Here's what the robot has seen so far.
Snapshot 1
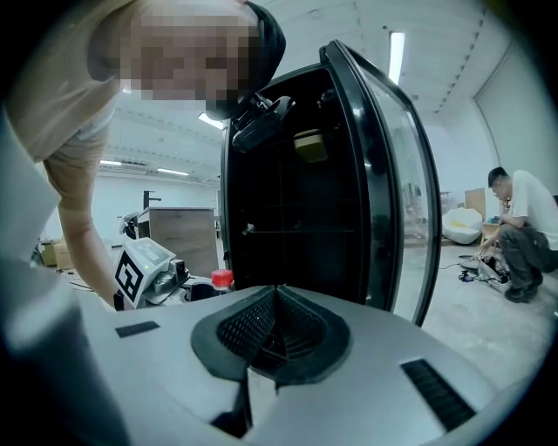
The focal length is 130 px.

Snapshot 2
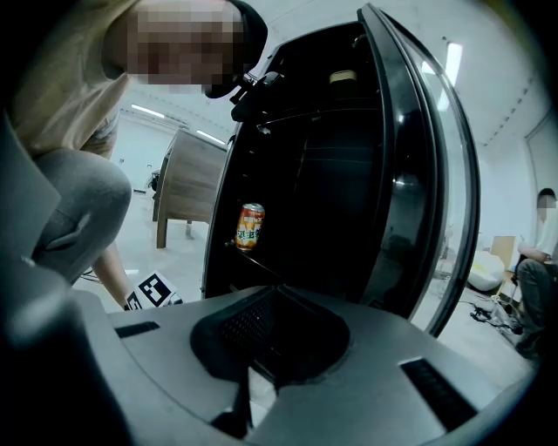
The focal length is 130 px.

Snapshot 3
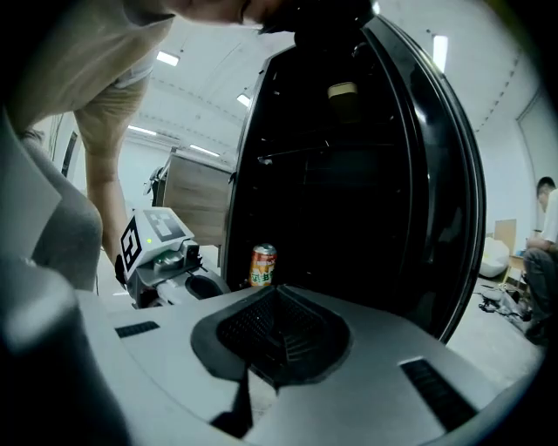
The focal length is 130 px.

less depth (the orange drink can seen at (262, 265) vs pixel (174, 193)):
The orange drink can seen at (262, 265).
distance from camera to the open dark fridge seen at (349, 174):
0.43 m.
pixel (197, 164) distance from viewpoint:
0.77 m.
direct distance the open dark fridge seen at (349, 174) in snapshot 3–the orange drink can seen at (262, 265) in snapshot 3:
0.43 m.
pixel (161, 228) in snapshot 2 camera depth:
0.69 m.
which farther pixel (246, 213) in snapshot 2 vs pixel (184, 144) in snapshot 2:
Pixel (184, 144) in snapshot 2.
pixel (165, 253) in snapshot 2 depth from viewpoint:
0.68 m.
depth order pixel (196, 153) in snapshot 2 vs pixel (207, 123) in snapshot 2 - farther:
Pixel (207, 123) in snapshot 2.
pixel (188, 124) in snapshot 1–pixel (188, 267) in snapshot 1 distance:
3.29 m.
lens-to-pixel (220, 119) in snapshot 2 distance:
3.48 m.
